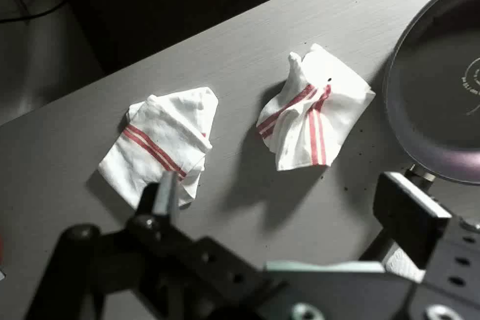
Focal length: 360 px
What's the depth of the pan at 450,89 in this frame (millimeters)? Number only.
551
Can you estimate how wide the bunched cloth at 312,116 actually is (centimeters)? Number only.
13
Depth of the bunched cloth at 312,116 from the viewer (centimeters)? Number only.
55
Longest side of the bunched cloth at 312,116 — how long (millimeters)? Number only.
192
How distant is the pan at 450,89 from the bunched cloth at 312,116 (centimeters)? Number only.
21
